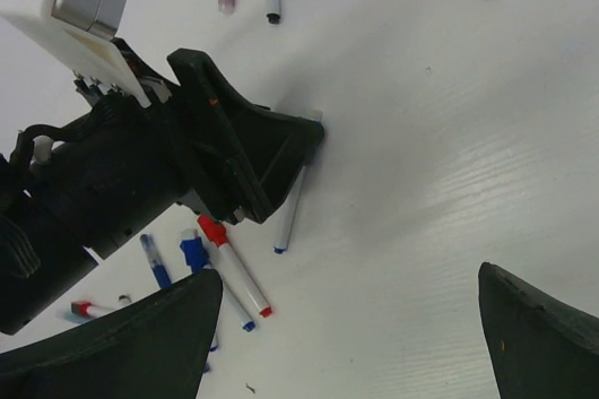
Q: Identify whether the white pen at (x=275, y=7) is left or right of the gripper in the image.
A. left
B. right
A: A
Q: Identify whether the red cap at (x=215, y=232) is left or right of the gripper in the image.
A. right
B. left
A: B
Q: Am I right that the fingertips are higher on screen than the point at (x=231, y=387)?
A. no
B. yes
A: B
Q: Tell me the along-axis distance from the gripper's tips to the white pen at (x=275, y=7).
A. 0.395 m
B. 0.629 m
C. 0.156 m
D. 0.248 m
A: D
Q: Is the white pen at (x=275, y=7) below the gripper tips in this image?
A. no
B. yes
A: A
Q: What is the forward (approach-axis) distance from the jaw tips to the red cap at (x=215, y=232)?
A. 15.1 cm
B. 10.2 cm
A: A
